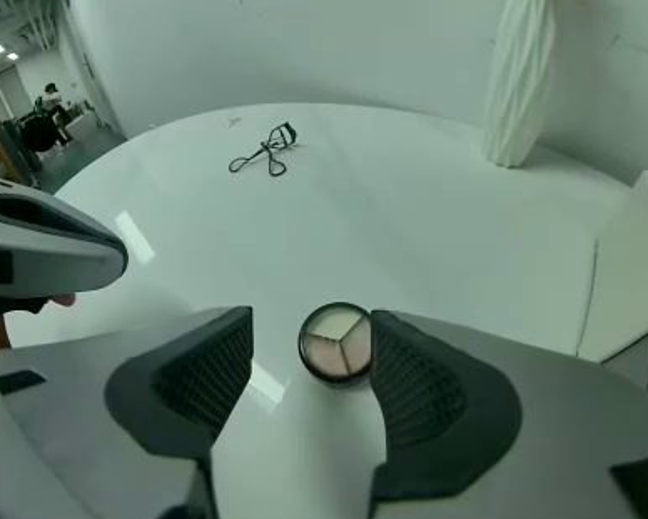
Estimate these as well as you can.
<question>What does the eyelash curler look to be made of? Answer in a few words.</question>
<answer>Mostly dark metal</answer>
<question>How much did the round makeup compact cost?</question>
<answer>I can't tell its price from a photo.</answer>
<question>I'd like to know which is nearer the camera: the white ribbed vase at x=521, y=72 or the point at x=306, y=55.</question>
<answer>white ribbed vase at x=521, y=72</answer>
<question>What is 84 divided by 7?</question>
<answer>It's 12</answer>
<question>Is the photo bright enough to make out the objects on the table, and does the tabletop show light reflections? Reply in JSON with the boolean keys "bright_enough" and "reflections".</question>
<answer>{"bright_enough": true, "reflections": true}</answer>
<question>The round eyeshadow compact at x=336, y=344 — depth in millimeters? Just the number.</question>
<answer>143</answer>
